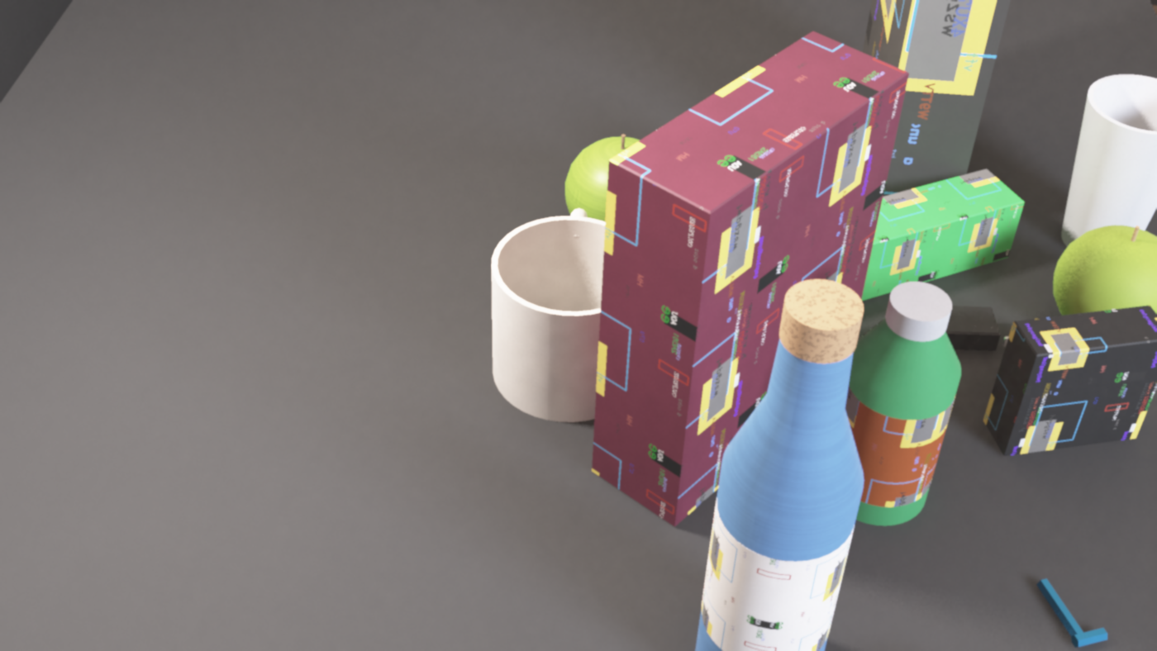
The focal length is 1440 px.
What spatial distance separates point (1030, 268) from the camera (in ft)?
3.10

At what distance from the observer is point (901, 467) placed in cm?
74.2

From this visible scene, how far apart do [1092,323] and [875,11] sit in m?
0.33

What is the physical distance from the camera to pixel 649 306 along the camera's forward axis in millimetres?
690

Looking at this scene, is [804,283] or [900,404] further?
[900,404]

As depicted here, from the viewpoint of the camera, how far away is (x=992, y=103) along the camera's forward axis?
3.583 ft

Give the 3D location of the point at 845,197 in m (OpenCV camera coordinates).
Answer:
(0.135, -0.065, 0.734)

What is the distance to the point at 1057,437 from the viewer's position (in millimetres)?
812

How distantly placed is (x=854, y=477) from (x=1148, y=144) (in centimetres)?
40.3

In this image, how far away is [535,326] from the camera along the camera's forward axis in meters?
0.78

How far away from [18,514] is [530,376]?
281mm

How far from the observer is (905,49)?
0.89 m

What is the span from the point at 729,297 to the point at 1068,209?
0.37 m

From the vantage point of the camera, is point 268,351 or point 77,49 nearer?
point 268,351

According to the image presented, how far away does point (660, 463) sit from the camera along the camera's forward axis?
746 mm

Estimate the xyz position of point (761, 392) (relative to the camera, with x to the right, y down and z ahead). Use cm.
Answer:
(9.8, 3.6, 77.2)

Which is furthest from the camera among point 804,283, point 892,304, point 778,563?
point 892,304
